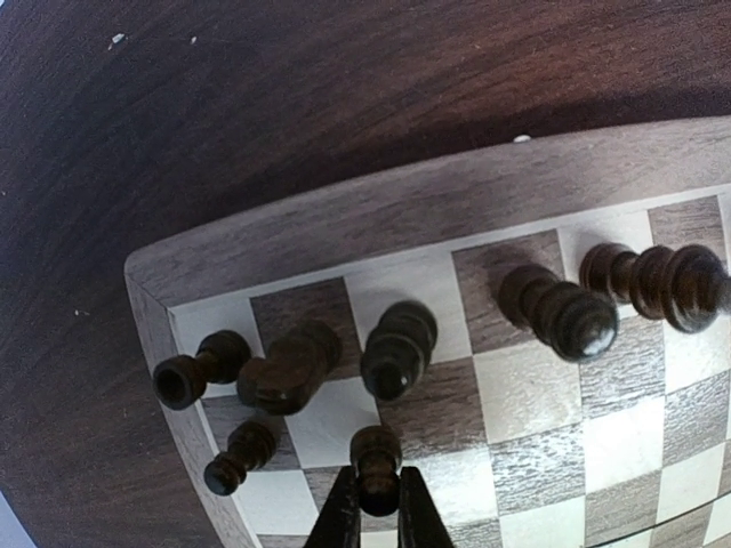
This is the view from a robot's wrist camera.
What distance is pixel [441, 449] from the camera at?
11.0 centimetres
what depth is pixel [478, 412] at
10.7 centimetres
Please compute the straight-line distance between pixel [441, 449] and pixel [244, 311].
7.4 centimetres
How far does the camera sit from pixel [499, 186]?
9.9 centimetres
